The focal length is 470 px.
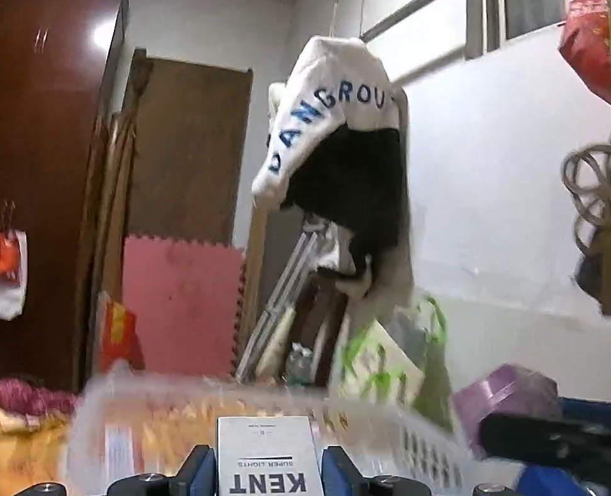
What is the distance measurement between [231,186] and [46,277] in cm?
127.6

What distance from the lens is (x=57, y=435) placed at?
0.930 metres

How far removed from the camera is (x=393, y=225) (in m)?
1.441

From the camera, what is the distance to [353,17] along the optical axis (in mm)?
2055

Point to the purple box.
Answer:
(508, 398)

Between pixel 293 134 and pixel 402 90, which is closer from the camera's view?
pixel 293 134

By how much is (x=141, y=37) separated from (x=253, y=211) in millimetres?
1391

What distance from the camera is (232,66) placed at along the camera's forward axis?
2919mm

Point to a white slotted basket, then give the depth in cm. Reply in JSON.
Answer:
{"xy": [432, 458], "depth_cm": 32.8}

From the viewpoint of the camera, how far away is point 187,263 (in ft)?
8.984

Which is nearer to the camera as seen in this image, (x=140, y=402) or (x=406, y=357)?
(x=140, y=402)

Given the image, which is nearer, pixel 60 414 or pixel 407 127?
pixel 60 414

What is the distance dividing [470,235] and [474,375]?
0.351 meters

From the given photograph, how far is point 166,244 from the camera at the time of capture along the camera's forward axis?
8.848 feet

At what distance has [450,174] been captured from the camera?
4.165 feet

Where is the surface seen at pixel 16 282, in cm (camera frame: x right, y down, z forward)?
(-139.4, 10.8, 198.3)

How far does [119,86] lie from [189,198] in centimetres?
85.8

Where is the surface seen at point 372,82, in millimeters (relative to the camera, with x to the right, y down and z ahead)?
(225, -561, 1504)

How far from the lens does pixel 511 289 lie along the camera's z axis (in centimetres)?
99.2

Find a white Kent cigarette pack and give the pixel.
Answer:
(271, 489)
